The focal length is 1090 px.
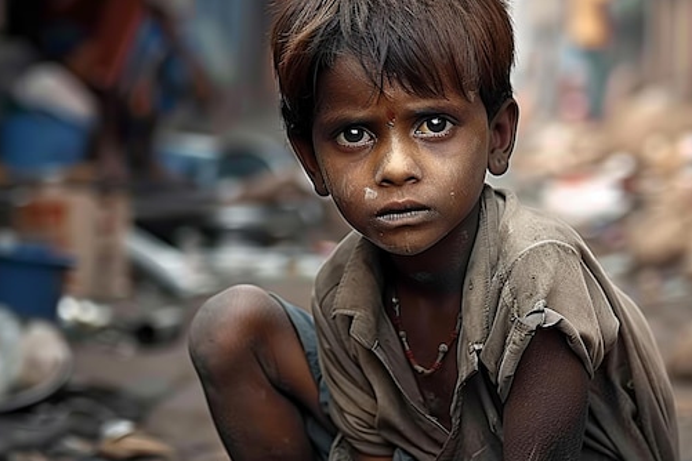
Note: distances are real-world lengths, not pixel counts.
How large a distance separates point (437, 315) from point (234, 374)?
1.13ft

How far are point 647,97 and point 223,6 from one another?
6657 mm

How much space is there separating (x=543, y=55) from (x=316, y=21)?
86.1ft

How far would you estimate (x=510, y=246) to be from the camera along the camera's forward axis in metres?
1.50

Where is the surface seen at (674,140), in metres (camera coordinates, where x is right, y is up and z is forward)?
(3.62, 1.00, 11.93)

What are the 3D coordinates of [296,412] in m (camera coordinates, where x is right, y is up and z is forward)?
(-0.08, -0.30, 1.80)

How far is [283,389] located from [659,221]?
564cm

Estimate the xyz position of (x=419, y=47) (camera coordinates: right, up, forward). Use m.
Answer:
(0.10, 0.25, 1.45)

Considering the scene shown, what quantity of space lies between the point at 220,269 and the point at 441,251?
16.3ft

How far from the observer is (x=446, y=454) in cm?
159

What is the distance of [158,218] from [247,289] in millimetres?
5712

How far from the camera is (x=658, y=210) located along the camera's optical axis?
741 cm

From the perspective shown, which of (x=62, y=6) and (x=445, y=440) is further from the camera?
(x=62, y=6)

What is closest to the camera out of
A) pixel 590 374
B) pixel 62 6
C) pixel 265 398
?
pixel 590 374

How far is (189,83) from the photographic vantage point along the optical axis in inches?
401

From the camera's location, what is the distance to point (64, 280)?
3.95 m

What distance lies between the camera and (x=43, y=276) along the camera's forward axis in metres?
3.81

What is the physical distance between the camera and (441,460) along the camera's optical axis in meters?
1.59

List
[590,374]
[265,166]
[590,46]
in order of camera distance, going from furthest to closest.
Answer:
[590,46] > [265,166] > [590,374]

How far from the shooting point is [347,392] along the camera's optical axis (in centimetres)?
167

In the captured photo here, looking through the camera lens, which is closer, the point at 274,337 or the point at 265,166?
the point at 274,337

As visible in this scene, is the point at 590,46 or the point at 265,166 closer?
the point at 265,166

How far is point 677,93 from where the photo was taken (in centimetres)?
1409
